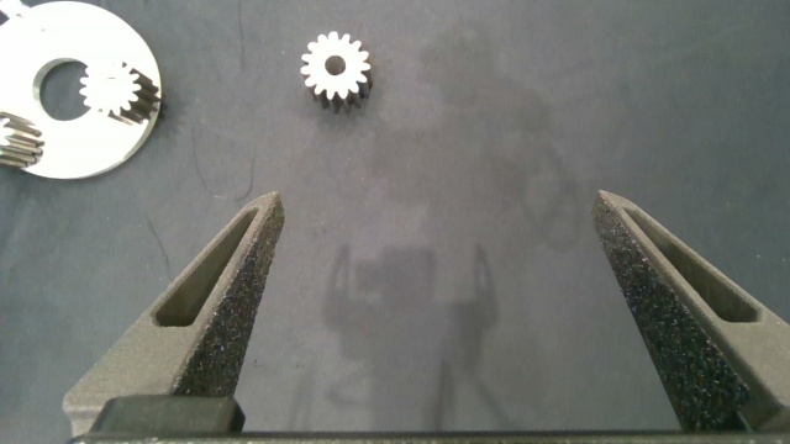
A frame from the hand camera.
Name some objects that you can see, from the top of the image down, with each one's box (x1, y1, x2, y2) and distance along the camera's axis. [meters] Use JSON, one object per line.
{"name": "round metal plate", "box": [0, 1, 162, 179], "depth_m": 0.305}
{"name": "silver metal gear", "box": [301, 31, 372, 112], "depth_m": 0.301}
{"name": "silver metal gear", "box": [80, 63, 160, 125], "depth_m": 0.277}
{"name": "silver metal gear", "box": [0, 111, 43, 168], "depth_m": 0.288}

